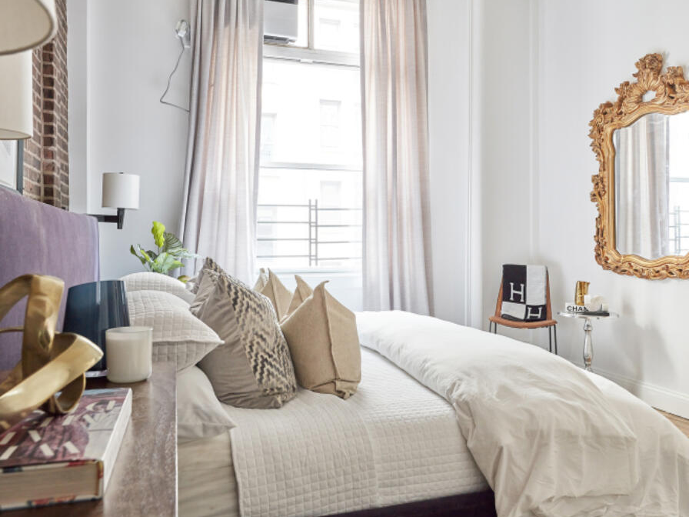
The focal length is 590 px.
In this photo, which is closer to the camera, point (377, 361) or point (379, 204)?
point (377, 361)

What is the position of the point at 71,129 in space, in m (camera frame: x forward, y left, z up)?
(3.75, 1.69, 0.80)

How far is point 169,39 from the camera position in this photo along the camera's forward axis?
405 centimetres

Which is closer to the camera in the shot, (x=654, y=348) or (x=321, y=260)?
(x=654, y=348)

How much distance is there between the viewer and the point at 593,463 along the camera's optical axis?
1.58m

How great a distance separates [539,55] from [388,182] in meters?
1.67

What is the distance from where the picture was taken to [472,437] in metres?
1.58

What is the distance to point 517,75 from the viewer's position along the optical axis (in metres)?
4.67

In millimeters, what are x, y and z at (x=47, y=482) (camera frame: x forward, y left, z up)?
(574, 275, -208)

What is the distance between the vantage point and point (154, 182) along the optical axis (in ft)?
13.3

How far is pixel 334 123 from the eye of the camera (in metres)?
4.59

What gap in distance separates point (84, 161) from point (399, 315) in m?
2.29

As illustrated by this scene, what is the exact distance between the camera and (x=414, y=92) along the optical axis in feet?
14.6

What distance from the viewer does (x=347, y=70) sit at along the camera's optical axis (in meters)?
4.53

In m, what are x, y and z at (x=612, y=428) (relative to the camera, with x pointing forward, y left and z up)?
(1.60, -0.75, -0.47)

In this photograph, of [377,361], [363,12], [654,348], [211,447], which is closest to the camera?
[211,447]

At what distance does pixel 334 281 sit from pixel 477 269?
110cm

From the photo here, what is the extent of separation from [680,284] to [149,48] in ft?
12.2

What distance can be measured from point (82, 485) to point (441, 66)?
4500 mm

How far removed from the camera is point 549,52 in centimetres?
451

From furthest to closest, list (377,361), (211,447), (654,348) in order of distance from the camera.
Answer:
(654,348), (377,361), (211,447)

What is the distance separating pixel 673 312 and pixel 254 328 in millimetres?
2762

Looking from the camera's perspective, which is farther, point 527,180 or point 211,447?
point 527,180
